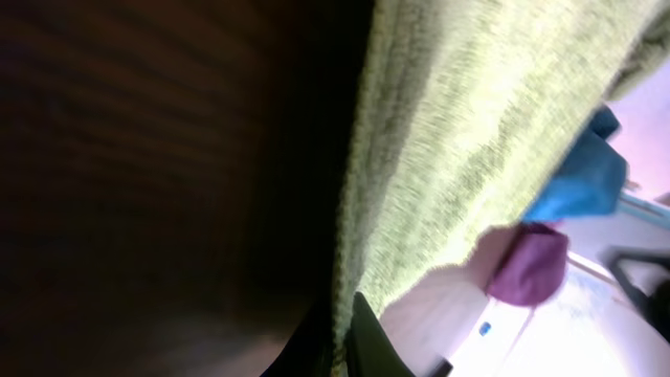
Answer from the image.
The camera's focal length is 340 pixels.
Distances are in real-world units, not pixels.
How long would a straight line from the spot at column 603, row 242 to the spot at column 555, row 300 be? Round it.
~71 cm

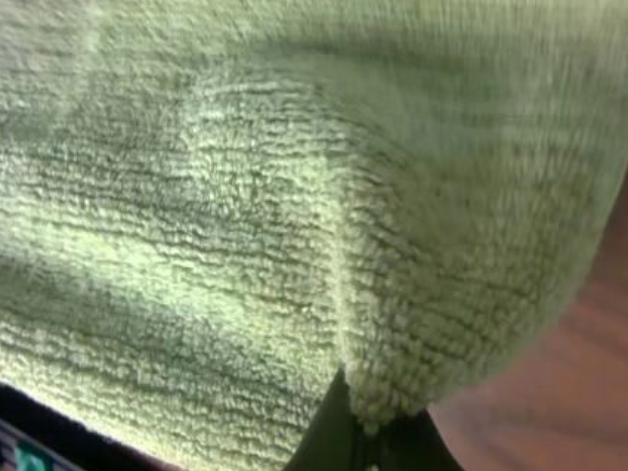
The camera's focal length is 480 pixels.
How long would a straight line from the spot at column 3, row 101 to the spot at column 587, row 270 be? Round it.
~20 cm

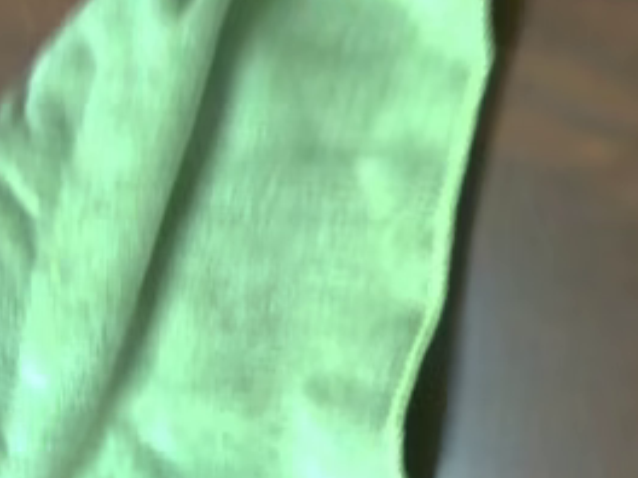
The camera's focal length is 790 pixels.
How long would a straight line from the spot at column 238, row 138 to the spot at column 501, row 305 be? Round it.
~10 cm

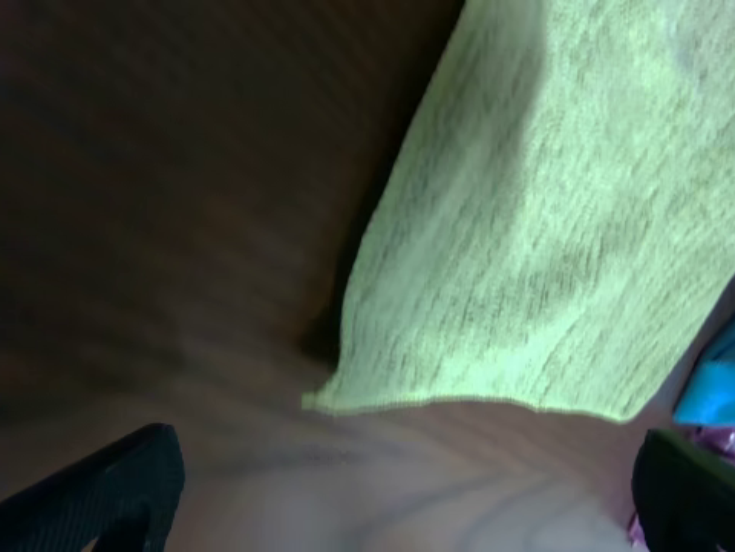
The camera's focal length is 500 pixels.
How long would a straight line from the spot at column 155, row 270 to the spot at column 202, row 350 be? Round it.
~2 cm

